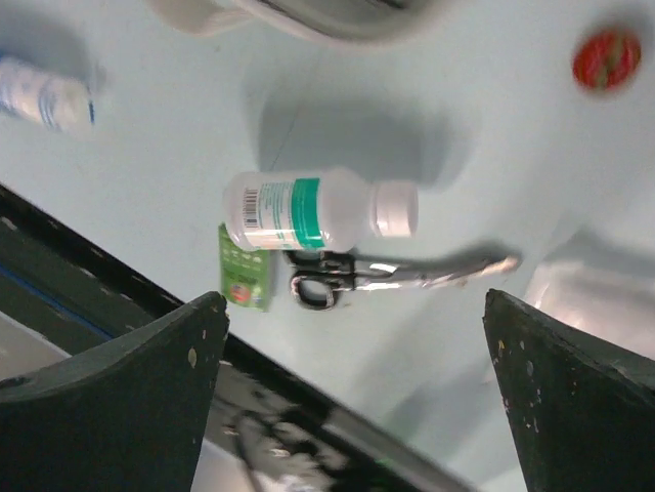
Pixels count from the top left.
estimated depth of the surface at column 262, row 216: 232 millimeters
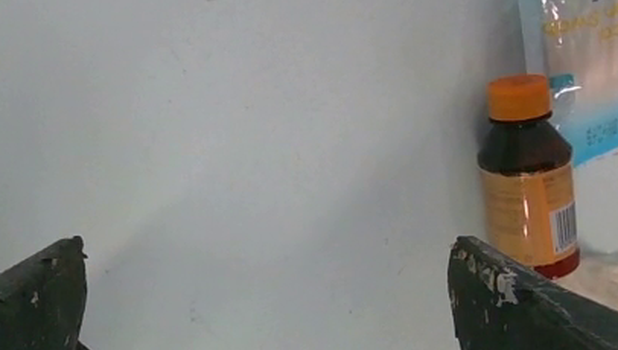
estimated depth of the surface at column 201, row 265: 317 millimeters
